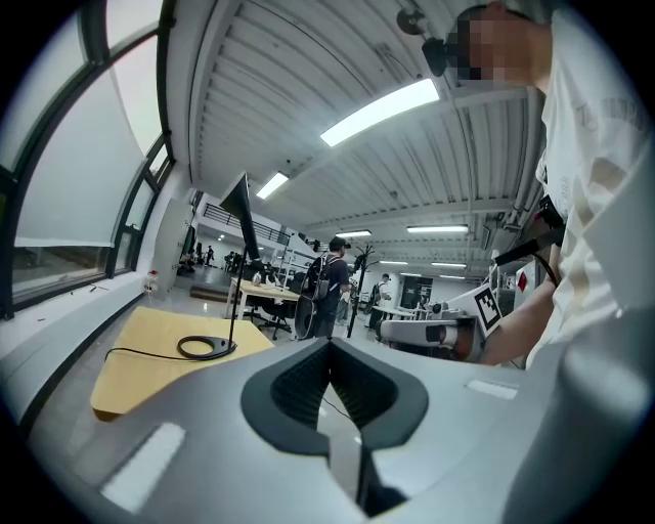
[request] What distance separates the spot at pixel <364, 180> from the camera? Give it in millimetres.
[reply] Its depth is about 2485 millimetres.
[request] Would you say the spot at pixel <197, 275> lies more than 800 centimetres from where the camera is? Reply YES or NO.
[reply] NO
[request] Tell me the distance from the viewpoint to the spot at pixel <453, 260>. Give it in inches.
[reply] Maybe 166.3 inches.
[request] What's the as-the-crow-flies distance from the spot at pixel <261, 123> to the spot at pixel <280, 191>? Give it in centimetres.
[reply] ~173.8 centimetres
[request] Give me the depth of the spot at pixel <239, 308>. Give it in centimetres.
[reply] 182.2 centimetres, roughly.
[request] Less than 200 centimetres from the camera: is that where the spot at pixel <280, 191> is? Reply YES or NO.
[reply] NO
